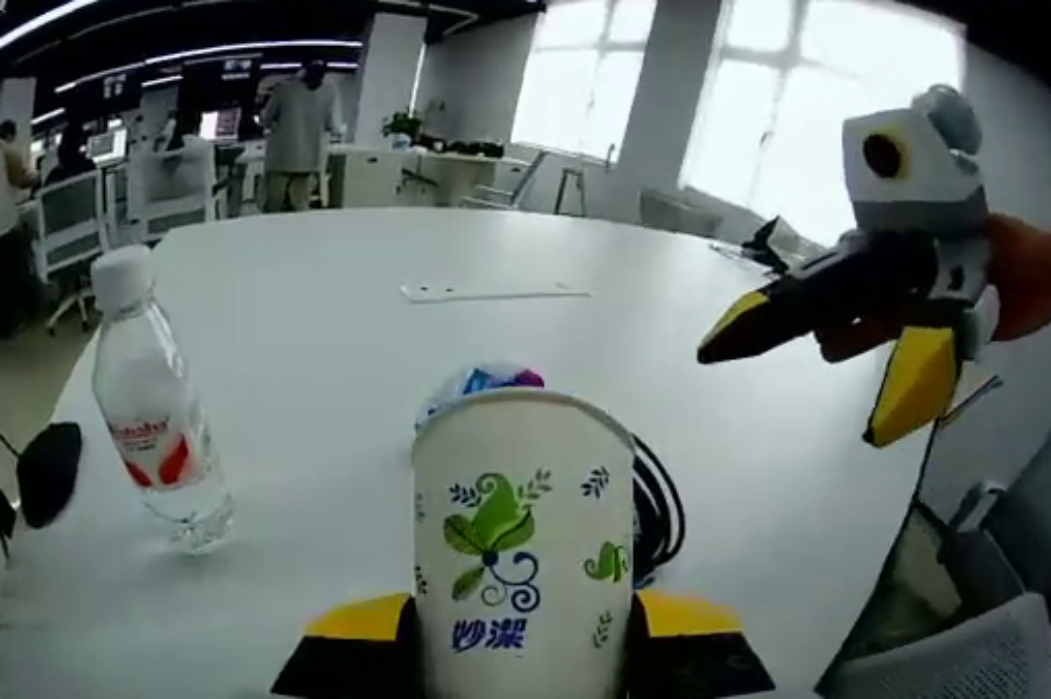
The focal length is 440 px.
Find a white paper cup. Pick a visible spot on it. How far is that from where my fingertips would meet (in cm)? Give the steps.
Where the fingertips would meet: at (516, 575), depth ~ 12.4 cm
White paper cup: at (522, 470), depth ~ 10.4 cm
Ahead = object depth - fingertip depth = 10.4 - 12.4 = -2.0 cm
Right of the fingertips ~ 0.2 cm
Down from the fingertips ~ -3.5 cm
Distance = sqrt(ahead**2 + right**2 + down**2) = sqrt((-2.0)**2 + 0.2**2 + (-3.5)**2) = 4.0 cm
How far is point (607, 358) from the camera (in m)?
0.505
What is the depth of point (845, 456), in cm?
43.7
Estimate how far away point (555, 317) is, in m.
0.572
